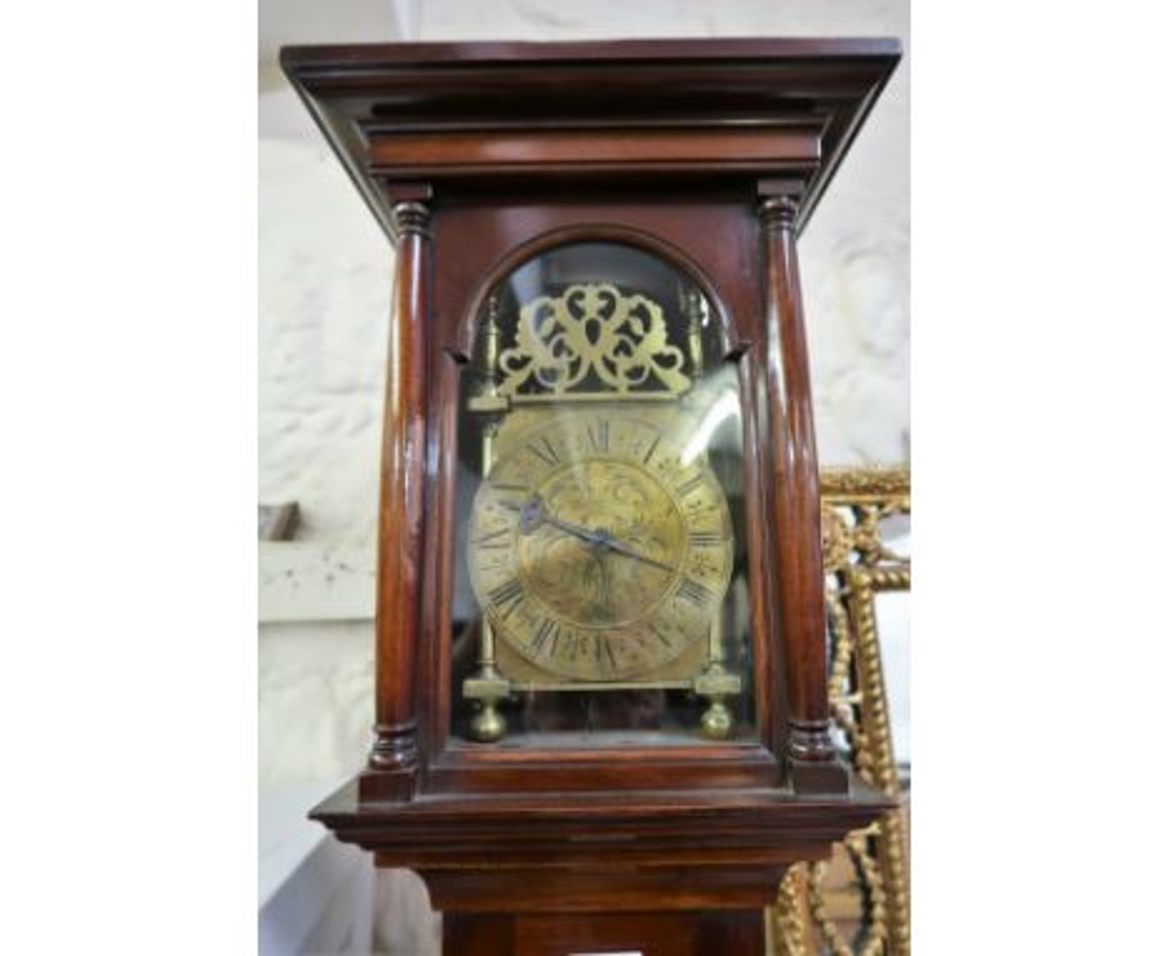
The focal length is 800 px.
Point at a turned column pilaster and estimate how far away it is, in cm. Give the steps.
Location: (799, 506)
Edge pixels: (779, 196), (814, 792)
Span in pixels = sqrt((814 - 779)**2 + (792 - 196)**2) = 597 px
Actual span ~ 42.0 cm
Distance = focal length * actual span / span in pixels = 800 * 42.0 / 597 = 56.3 cm
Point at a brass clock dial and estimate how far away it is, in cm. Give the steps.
Location: (599, 544)
Edge pixels: (566, 411), (631, 679)
Span in pixels = sqrt((631 - 566)**2 + (679 - 411)**2) = 276 px
Actual span ~ 20.5 cm
Distance = focal length * actual span / span in pixels = 800 * 20.5 / 276 = 59.4 cm
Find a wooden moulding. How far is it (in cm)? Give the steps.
Location: (599, 844)
Edge pixels: (319, 819), (889, 804)
Span in pixels = sqrt((889 - 319)**2 + (819 - 804)**2) = 570 px
Actual span ~ 38.9 cm
Distance = focal length * actual span / span in pixels = 800 * 38.9 / 570 = 54.6 cm
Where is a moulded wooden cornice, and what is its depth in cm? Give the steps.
Location: (591, 108)
Edge pixels: (311, 108), (871, 103)
Span in pixels = sqrt((871 - 311)**2 + (108 - 103)**2) = 560 px
Actual span ~ 40.9 cm
Distance = focal length * actual span / span in pixels = 800 * 40.9 / 560 = 58.4 cm
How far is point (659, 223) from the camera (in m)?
0.61
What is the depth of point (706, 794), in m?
0.55
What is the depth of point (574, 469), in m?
0.60
